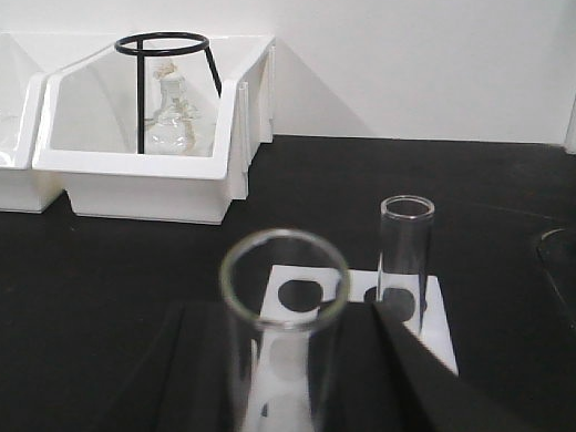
Distance of pixel [399, 111] from the lens? Report lengths in inches. About 23.6 inches.
Distance of pixel [33, 383] from the lens? Report lengths in inches. About 11.9 inches.
Distance of pixel [291, 227] from the lens? Report lengths in inches. About 17.4 inches.
